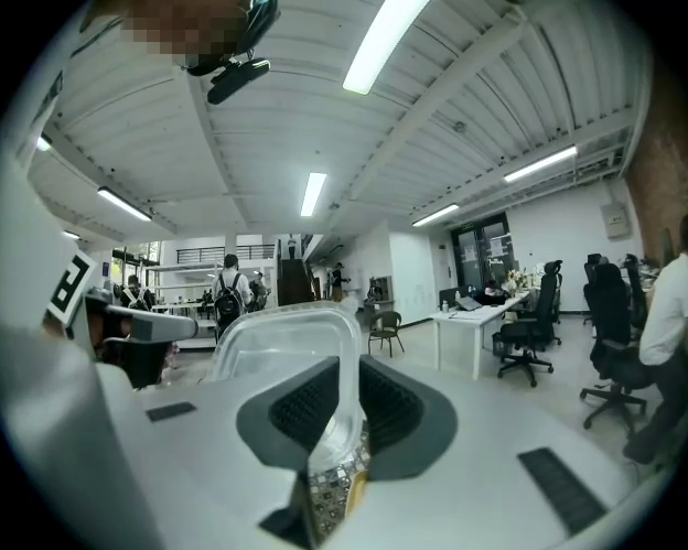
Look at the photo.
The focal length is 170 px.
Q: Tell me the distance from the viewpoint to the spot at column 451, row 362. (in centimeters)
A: About 183cm.
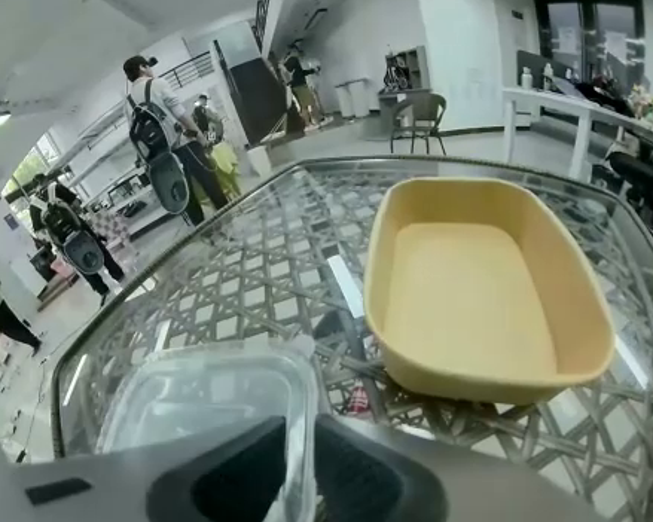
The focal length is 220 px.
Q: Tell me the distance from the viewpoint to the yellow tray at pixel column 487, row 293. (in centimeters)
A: About 13cm.
